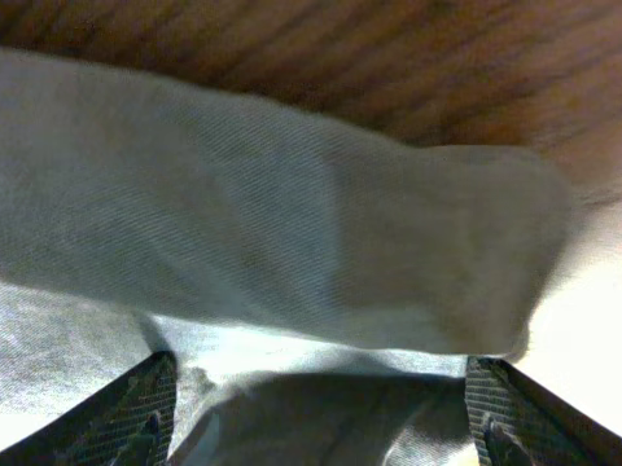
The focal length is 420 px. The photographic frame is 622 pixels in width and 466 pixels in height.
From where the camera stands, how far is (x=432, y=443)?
98 millimetres

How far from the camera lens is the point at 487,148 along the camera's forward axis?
66mm

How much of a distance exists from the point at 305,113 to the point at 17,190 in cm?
5.1

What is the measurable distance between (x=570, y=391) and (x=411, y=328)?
0.046 meters

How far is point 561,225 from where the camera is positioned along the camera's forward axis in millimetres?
71

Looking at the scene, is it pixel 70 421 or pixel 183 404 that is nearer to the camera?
pixel 70 421

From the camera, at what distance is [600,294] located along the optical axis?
78 millimetres

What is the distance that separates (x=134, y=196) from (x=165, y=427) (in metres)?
0.051

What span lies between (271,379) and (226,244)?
0.042 meters

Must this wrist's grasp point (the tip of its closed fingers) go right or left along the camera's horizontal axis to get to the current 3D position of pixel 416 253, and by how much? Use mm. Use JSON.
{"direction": "right", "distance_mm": 17}

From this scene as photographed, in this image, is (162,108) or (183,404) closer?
(162,108)

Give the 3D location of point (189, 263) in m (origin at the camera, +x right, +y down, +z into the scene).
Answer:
(-0.021, 0.005, 0.075)

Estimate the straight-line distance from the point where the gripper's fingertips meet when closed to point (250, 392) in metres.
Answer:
0.017

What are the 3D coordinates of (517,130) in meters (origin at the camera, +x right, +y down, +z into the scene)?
(0.033, -0.016, 0.066)

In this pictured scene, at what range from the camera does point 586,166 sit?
6.6 cm

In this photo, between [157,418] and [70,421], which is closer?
[70,421]

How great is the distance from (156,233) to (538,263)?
0.069m

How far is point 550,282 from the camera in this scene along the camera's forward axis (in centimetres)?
7.8

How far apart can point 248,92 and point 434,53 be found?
0.099 feet

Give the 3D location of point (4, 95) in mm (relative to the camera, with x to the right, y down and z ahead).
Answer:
(-51, -23, 70)

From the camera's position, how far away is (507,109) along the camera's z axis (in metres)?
0.064

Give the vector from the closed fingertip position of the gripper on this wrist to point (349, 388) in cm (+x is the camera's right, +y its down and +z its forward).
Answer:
(0.7, 0.2, 0.4)

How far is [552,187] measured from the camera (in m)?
0.068

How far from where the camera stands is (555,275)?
0.077 m
